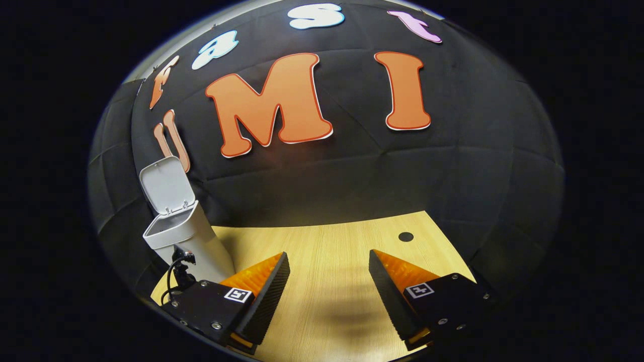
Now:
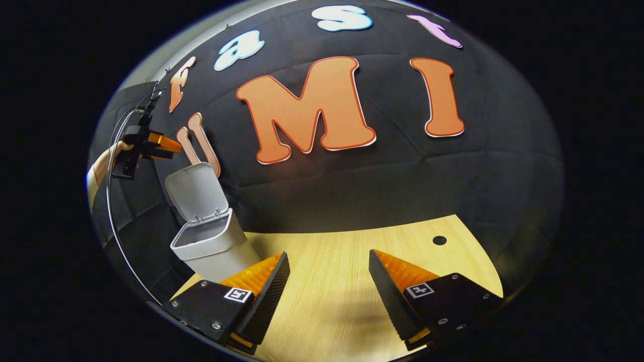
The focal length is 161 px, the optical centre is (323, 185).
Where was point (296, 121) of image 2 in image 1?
[256, 116]
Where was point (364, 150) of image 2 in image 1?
[322, 143]
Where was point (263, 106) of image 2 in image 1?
[228, 102]
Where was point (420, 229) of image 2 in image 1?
[387, 225]
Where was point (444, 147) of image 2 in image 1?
[408, 141]
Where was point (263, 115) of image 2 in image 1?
[227, 111]
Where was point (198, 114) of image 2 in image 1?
[171, 111]
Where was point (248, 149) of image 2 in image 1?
[214, 143]
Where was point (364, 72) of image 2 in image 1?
[325, 67]
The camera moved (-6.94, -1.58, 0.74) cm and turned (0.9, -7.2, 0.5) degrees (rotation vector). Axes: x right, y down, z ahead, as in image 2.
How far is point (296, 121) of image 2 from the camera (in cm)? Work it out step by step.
In image 1: (256, 116)
Lens distortion: too large to triangulate
Estimated depth ≈ 43.8 cm
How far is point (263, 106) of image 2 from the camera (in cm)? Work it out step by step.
In image 1: (228, 102)
Lens distortion: too large to triangulate
Estimated depth ≈ 42.1 cm
